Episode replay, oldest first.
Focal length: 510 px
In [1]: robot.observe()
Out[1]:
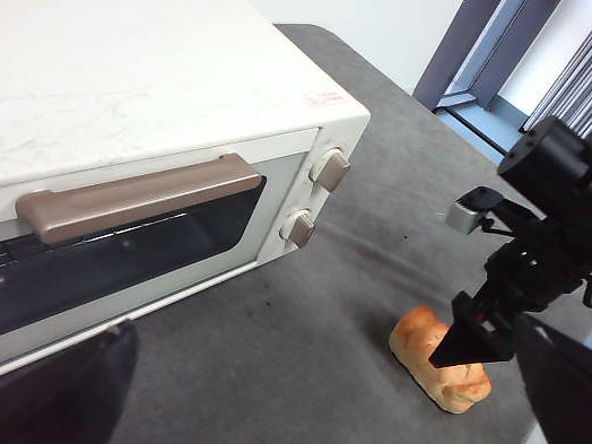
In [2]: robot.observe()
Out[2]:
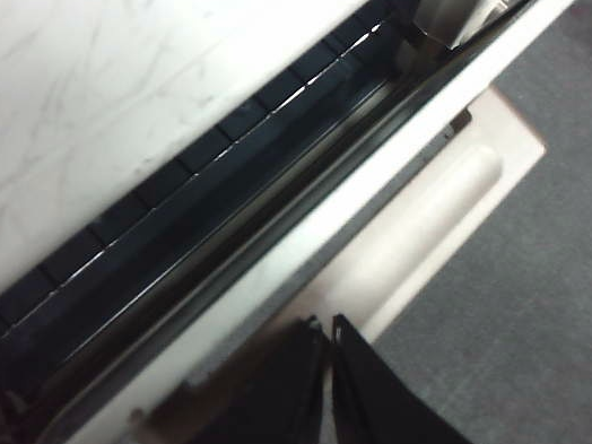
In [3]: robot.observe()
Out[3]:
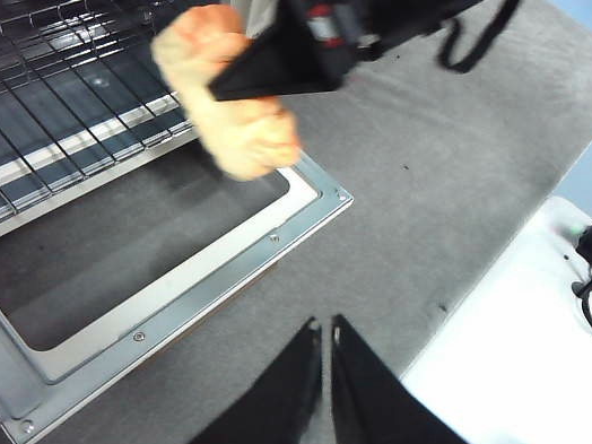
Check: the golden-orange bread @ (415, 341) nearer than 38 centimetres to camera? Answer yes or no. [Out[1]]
No.
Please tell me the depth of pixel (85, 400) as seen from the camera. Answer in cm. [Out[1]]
10.2 centimetres.
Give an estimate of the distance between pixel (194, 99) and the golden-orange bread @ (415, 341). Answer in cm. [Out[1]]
31.1 centimetres.
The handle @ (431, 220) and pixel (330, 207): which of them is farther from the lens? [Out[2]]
The handle @ (431, 220).
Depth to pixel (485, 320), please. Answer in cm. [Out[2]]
31.6 centimetres.
